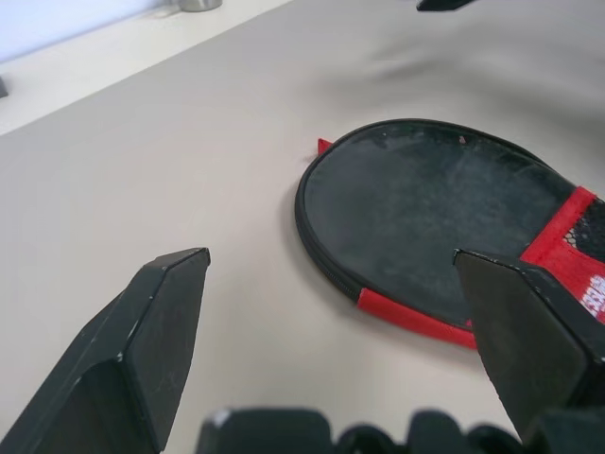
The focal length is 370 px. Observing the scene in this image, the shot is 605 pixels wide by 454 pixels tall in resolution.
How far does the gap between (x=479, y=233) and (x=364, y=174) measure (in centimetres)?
9.3

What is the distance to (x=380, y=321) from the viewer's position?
0.218 m

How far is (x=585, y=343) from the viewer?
60mm

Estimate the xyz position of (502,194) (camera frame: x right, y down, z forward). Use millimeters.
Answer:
(143, -26, 266)

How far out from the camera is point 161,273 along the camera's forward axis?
0.244 feet

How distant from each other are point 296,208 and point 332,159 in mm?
57

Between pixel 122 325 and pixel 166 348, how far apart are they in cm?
1.2

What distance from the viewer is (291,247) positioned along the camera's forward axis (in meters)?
0.263

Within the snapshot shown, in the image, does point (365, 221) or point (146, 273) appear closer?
point (146, 273)

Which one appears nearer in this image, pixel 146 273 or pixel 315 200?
pixel 146 273

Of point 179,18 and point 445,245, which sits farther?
point 179,18

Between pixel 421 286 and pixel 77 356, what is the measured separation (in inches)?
7.41

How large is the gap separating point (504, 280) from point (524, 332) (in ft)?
0.040

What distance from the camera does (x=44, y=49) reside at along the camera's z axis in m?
0.600

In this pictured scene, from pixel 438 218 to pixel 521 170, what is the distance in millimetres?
87

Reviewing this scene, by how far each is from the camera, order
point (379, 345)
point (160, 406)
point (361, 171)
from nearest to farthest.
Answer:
point (160, 406) → point (379, 345) → point (361, 171)

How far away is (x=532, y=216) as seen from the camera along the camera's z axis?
0.822 ft

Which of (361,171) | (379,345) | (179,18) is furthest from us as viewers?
(179,18)

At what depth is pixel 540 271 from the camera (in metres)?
0.076

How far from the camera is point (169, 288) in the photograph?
7.4 centimetres

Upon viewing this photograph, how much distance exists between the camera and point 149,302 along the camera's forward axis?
0.219ft

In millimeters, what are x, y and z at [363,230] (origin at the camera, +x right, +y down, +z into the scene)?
(40, 0, 251)

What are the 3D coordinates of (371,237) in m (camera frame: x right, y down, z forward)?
(0.045, 0.005, 0.245)
